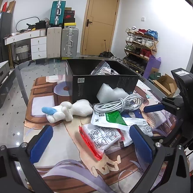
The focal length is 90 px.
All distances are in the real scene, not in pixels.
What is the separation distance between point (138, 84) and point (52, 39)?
1839 millimetres

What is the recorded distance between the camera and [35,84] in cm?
23.9

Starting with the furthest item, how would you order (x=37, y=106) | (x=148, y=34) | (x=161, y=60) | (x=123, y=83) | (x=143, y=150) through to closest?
(x=161, y=60) → (x=148, y=34) → (x=123, y=83) → (x=37, y=106) → (x=143, y=150)

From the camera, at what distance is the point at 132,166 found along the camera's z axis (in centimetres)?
11.0

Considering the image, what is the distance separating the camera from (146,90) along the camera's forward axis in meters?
0.335

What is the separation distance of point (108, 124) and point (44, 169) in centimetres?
12.4

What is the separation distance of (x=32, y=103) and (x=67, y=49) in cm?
184.6

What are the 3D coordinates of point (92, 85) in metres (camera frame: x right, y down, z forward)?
(-0.009, -0.023, 0.183)

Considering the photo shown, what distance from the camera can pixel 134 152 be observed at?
13.2 centimetres

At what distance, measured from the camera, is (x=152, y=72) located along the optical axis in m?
1.312

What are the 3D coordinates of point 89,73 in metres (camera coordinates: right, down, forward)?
(-0.022, -0.075, 0.296)

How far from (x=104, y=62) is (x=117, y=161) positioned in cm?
27.7

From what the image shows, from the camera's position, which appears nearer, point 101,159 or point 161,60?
point 101,159

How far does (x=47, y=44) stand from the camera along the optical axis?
56.59 inches

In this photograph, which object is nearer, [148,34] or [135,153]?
[135,153]

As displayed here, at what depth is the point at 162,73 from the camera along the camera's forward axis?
1.304m

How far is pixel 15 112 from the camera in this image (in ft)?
1.913

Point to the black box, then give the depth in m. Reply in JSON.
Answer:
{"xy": [100, 87], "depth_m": 0.193}
